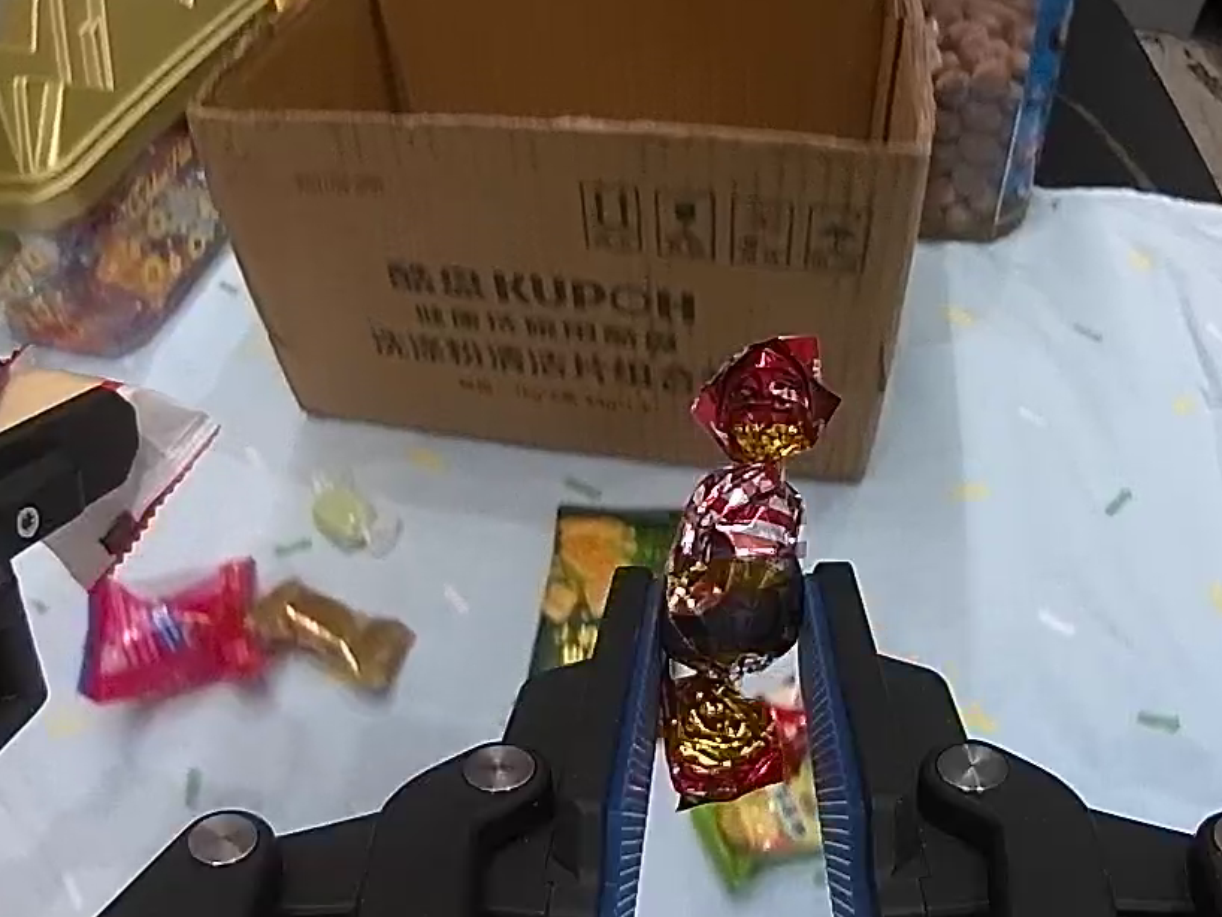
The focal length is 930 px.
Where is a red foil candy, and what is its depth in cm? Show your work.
Pixel: (735, 535)
Endpoints: (668, 563), (800, 579)
Apparent size = √((800 − 668)² + (579 − 563)²) = 133 px
Actual size ≈ 1.6 cm
Depth = focal length × actual size / apparent size = 930 × 1.6 / 133 = 11.2 cm
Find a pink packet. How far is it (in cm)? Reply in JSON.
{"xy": [171, 632], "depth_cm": 25.1}
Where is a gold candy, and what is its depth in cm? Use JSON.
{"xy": [335, 632], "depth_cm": 27.3}
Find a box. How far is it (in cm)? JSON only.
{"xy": [566, 274], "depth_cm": 27.5}
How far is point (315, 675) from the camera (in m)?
0.274
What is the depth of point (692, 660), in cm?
11.2
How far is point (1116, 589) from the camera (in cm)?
30.3
